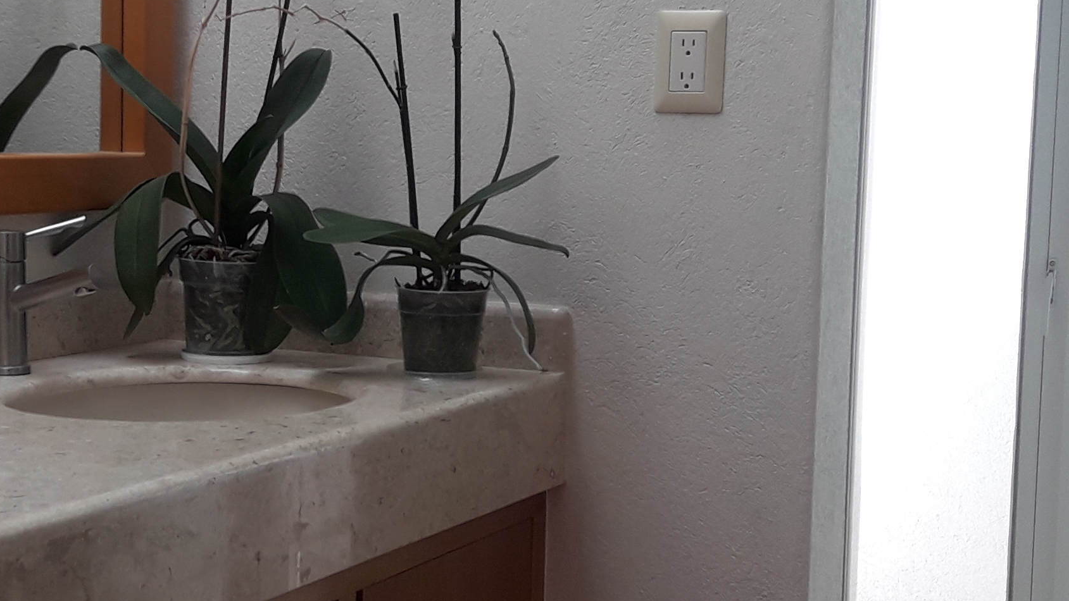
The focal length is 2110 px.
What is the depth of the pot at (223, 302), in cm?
264.1
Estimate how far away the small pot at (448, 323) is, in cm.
253.2
